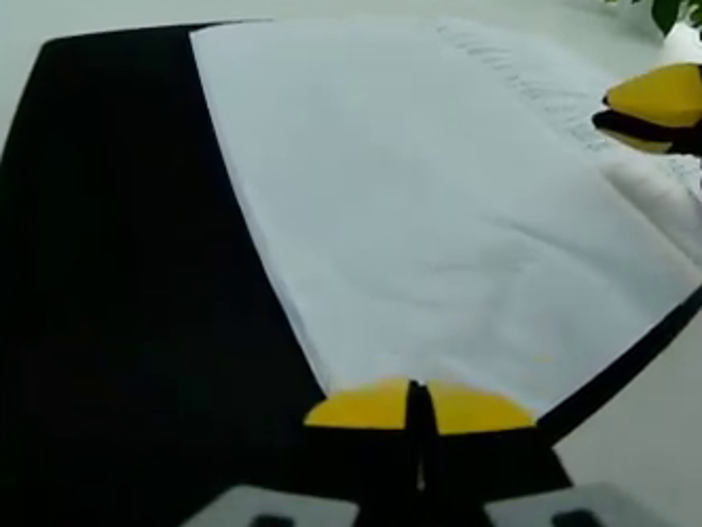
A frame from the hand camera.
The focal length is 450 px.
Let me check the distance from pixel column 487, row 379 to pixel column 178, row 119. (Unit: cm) approx 18.0 centimeters
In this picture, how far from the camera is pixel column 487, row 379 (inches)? Around 5.3 inches.
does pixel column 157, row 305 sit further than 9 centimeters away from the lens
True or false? true
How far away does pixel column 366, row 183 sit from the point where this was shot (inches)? Its depth is about 7.5 inches.
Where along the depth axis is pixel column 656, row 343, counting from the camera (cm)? That's 15.8 centimeters.
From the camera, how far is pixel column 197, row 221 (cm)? Looks like 16.3 centimeters.
